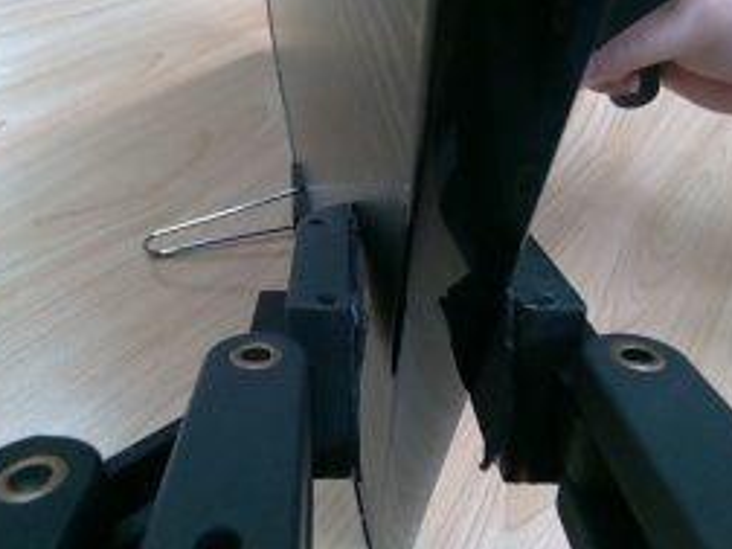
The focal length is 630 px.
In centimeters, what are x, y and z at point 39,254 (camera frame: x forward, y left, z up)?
(25.0, 13.3, 0.8)

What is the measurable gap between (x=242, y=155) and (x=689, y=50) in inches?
8.10

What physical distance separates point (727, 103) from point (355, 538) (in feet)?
0.816

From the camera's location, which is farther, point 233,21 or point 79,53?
point 233,21

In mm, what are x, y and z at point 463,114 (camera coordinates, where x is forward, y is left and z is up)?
(61, -9, 16)

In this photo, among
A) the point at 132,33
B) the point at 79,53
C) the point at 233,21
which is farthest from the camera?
the point at 233,21

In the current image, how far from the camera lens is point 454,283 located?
79 mm

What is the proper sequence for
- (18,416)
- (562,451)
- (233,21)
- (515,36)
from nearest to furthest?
(515,36) → (562,451) → (18,416) → (233,21)

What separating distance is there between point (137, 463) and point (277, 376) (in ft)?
0.059

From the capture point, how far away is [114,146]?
29.5 cm

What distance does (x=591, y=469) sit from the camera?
7.6 cm

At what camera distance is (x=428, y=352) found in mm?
90

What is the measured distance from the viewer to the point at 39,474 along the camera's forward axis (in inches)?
2.35

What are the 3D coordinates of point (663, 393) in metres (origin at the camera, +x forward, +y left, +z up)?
(0.069, -0.032, -0.013)

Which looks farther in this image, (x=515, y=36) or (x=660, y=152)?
(x=660, y=152)

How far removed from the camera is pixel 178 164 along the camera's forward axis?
302 mm

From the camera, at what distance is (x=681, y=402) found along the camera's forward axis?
0.222ft

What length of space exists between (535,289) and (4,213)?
246 mm

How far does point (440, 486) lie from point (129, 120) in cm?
22.5

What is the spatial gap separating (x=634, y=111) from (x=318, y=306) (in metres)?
0.456

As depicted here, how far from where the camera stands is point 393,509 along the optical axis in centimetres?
16.1

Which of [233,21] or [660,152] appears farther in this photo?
[660,152]

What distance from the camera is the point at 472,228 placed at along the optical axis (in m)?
0.072
